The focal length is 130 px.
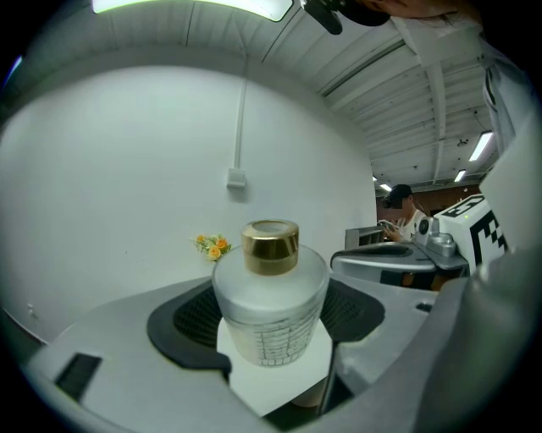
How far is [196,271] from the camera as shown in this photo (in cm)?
50.2

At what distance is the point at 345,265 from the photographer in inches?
4.28

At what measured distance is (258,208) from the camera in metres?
0.667

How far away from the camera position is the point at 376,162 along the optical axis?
8.352 feet

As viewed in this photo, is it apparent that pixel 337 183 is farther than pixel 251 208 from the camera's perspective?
Yes

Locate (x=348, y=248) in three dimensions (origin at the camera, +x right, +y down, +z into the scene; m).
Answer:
(0.665, 0.284, 0.996)

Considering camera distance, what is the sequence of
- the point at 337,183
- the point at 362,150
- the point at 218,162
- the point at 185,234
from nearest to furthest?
the point at 185,234, the point at 218,162, the point at 337,183, the point at 362,150

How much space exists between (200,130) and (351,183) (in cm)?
134.2

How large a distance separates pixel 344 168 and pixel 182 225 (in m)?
1.350

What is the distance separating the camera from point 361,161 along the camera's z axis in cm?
134.9

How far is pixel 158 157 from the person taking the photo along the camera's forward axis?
43.4 cm

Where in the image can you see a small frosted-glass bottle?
(269, 302)

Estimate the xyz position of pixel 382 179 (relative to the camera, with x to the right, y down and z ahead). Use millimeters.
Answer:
(3884, -1269, 3583)

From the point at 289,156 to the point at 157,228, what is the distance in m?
0.816

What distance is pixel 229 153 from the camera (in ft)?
1.964

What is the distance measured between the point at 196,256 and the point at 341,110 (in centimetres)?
213.7

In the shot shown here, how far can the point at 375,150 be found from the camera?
6.653 feet

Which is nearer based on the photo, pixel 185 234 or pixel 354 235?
pixel 185 234
